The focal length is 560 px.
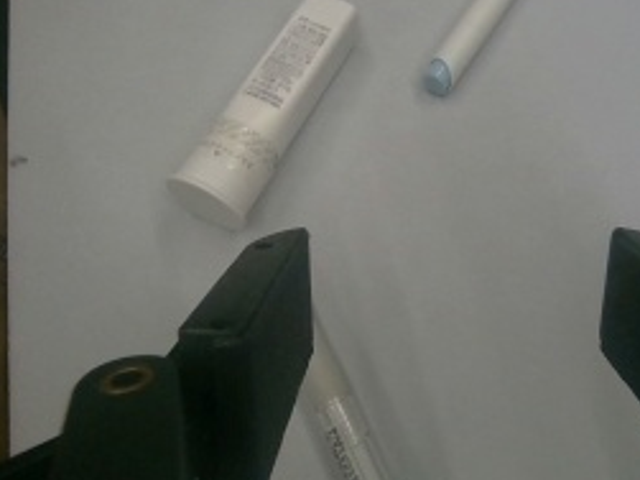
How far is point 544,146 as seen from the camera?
200mm

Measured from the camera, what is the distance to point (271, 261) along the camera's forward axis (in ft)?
0.29

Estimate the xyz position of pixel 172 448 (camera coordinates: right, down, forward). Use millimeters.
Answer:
(-14, 21, 58)

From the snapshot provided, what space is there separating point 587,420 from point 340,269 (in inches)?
3.68

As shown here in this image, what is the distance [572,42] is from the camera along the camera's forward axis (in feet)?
0.71

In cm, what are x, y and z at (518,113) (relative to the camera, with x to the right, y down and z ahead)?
(7.7, -4.9, 20.5)

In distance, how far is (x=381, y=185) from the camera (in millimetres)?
196

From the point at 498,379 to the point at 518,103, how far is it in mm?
106

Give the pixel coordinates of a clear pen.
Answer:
(360, 460)

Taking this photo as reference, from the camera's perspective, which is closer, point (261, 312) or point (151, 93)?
point (261, 312)

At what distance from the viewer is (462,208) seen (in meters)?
0.19

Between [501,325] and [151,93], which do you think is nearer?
[501,325]

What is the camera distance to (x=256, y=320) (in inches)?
2.88

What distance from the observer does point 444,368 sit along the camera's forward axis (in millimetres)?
174

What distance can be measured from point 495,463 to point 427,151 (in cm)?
10.8

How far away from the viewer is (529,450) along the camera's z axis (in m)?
0.17

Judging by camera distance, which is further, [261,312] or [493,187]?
[493,187]

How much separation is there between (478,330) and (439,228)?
0.123 feet
